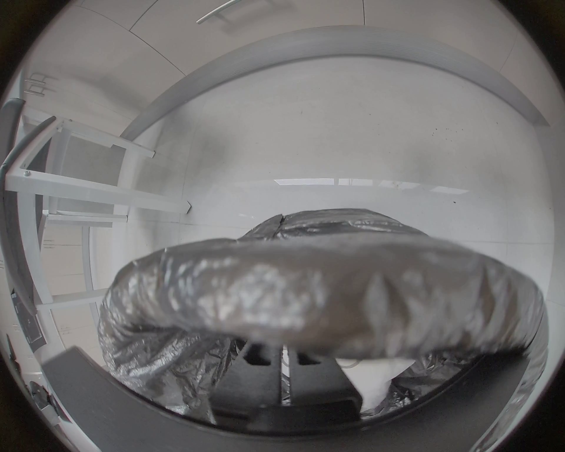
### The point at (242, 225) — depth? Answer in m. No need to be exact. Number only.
0.30

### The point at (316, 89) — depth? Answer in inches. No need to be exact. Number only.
11

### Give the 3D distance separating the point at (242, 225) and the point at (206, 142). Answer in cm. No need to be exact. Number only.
26

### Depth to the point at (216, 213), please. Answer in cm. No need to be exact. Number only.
32

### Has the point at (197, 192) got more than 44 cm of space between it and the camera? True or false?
False.

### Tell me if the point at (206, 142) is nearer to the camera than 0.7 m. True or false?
True.

